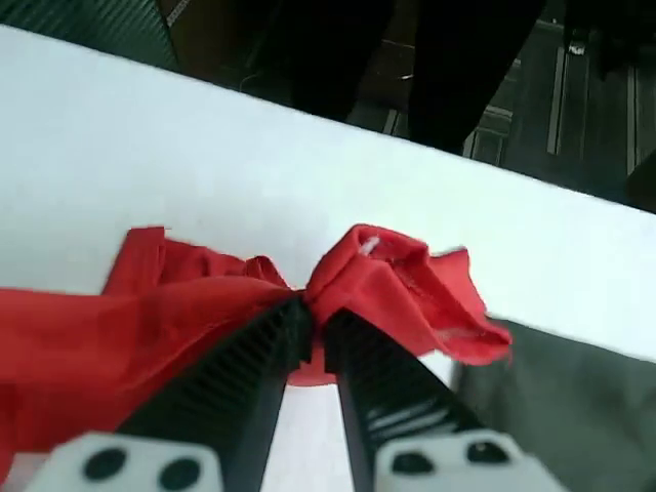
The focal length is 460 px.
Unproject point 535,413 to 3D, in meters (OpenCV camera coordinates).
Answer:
(0.135, 0.115, 0.319)

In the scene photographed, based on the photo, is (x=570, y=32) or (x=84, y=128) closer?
(x=84, y=128)

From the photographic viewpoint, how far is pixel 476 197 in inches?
16.45

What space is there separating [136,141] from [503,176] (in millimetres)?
338

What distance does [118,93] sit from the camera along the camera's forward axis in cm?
44.4

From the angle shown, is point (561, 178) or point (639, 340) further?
point (561, 178)

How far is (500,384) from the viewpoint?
12.88 inches

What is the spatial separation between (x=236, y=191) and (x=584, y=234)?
30.8 cm

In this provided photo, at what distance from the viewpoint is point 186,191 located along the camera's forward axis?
40.2cm

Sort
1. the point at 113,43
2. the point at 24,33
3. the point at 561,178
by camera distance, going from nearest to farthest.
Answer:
the point at 24,33, the point at 113,43, the point at 561,178

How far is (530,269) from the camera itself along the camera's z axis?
15.34 inches

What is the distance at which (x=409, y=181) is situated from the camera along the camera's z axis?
16.56 inches

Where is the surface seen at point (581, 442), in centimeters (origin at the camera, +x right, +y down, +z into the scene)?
(16.5, 13.3, 31.6)

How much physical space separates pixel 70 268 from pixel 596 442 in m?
0.41

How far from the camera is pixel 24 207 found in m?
0.39

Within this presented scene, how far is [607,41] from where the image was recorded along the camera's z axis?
147.7 cm

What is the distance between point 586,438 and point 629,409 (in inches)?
1.59

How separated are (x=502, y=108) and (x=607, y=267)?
3.708 ft

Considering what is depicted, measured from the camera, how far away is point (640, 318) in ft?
1.23

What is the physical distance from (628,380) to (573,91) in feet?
4.49

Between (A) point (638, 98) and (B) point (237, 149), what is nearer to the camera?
(B) point (237, 149)

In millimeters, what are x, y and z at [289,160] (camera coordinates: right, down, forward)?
(-45, -79, 423)

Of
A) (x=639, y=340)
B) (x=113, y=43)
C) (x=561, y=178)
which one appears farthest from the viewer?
(x=561, y=178)
